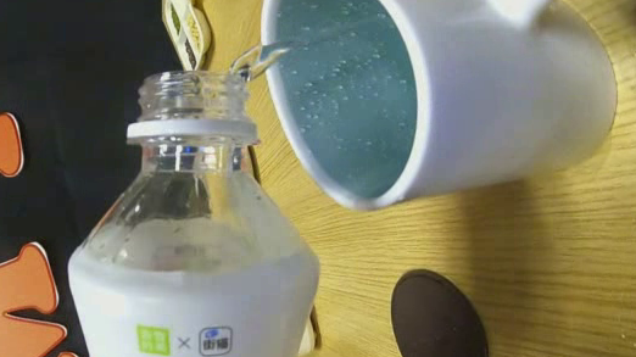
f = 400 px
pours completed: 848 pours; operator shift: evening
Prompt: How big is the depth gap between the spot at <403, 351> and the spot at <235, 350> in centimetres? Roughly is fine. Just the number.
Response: 24

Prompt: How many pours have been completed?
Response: 848 pours

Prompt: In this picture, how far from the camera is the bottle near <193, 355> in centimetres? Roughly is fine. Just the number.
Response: 7

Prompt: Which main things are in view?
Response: a bottle, a white mug, clear liquid, a dark oval object, a tabletop

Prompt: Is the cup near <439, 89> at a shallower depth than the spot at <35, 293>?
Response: yes

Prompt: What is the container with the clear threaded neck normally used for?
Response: It is used for holding and carrying a drink.

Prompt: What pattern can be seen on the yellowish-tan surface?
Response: streaky wood grain

